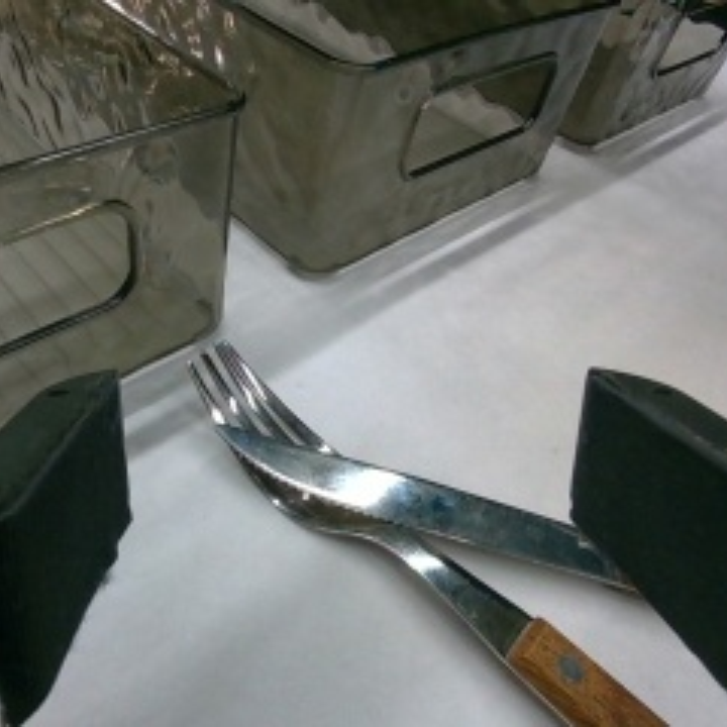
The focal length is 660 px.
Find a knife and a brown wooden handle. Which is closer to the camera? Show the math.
Knife: at (401, 498), depth ≈ 16.8 cm
Brown wooden handle: at (561, 673), depth ≈ 13.8 cm
Depths: 13.8 < 16.8
Closer to the camera: brown wooden handle
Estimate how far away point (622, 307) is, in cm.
24.7
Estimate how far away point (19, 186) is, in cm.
12.8
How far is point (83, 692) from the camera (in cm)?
13.4
